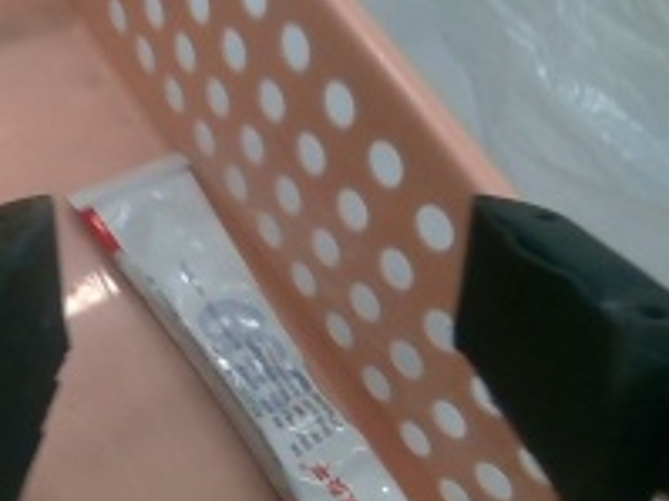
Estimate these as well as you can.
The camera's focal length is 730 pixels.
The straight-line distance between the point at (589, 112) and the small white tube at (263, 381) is 16.0 cm.
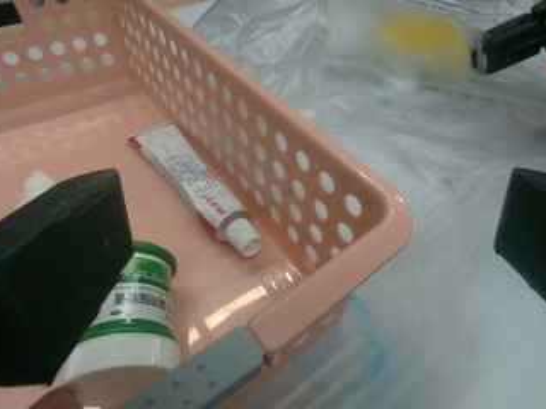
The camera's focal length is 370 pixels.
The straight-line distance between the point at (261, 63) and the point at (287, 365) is 26.6 cm.
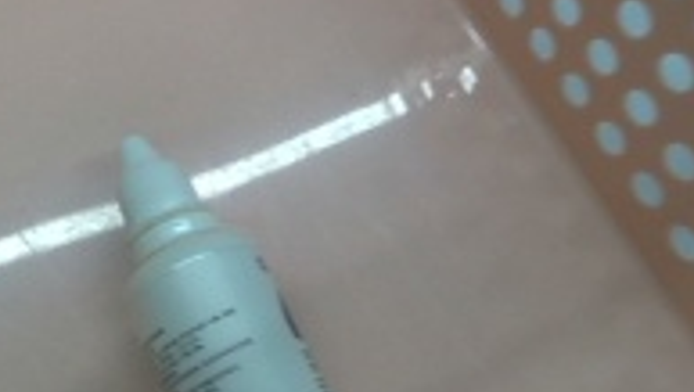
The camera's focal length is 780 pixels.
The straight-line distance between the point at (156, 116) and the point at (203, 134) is 1.3 cm.
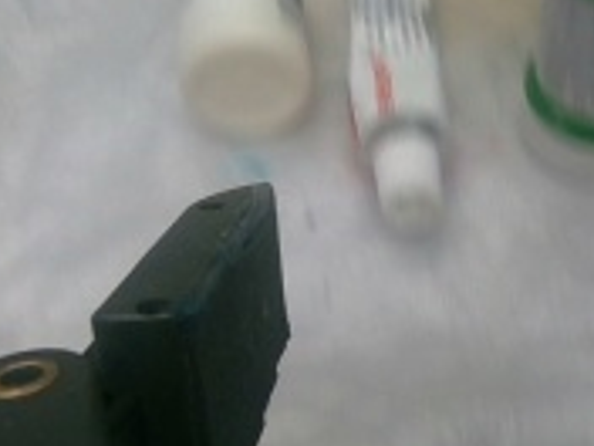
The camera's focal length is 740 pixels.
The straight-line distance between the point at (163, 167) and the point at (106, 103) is 2.8 cm.
